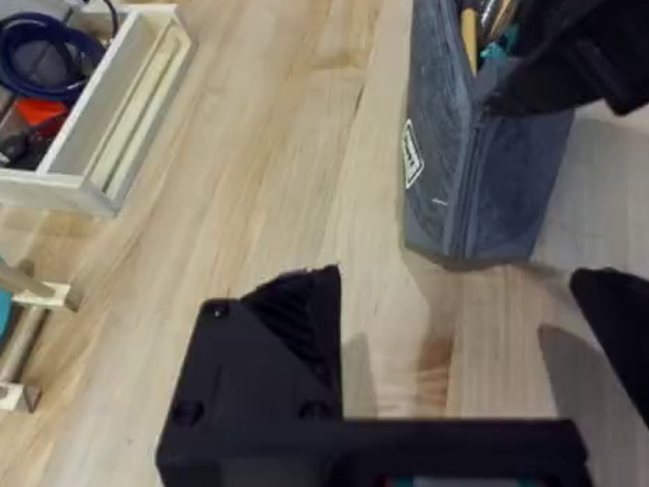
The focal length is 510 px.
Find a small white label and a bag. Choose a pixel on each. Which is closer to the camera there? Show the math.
Small white label: at (412, 158), depth ≈ 29.8 cm
Bag: at (480, 156), depth ≈ 24.1 cm
Depths: 24.1 < 29.8
Closer to the camera: bag
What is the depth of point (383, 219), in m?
0.334
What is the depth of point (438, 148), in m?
0.262
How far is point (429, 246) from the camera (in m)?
0.294
